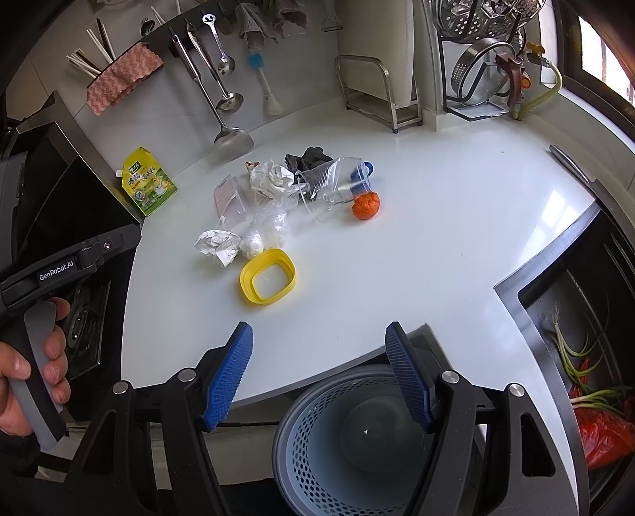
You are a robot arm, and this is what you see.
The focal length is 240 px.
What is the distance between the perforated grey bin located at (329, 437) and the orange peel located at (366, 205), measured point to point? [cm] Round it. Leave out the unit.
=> 44
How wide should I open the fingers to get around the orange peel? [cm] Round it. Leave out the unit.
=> 4
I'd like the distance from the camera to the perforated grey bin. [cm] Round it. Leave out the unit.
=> 41
